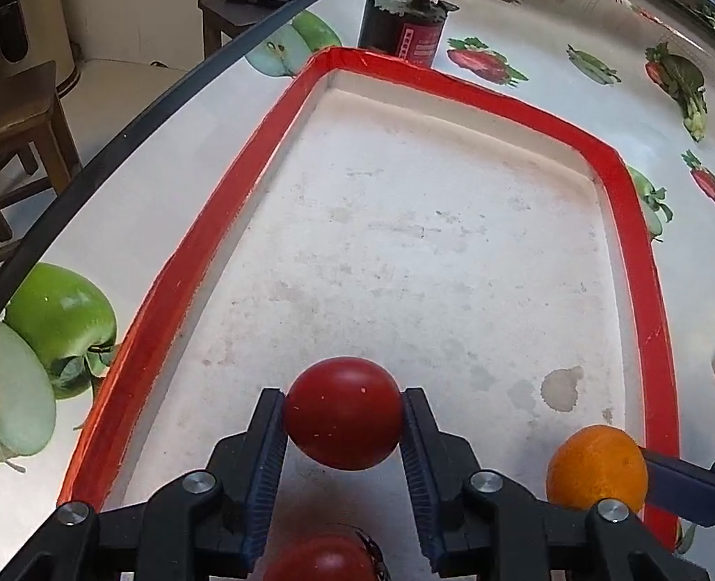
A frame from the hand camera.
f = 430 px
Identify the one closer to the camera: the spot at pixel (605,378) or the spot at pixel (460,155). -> The spot at pixel (605,378).
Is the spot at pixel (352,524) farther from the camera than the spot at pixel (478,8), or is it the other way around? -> The spot at pixel (478,8).
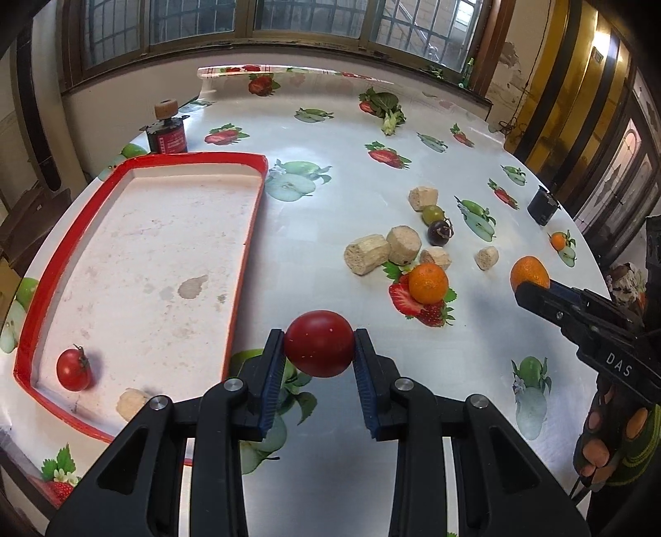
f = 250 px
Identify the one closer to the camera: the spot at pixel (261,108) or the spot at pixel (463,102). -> The spot at pixel (261,108).
